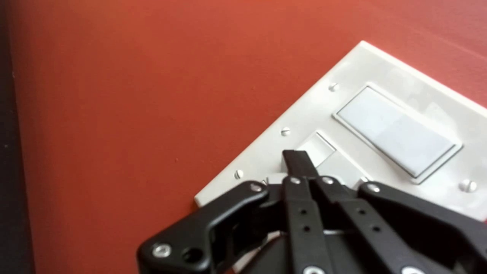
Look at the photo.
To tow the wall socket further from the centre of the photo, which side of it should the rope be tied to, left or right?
right
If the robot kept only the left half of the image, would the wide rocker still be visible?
no
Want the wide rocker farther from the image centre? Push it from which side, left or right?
left
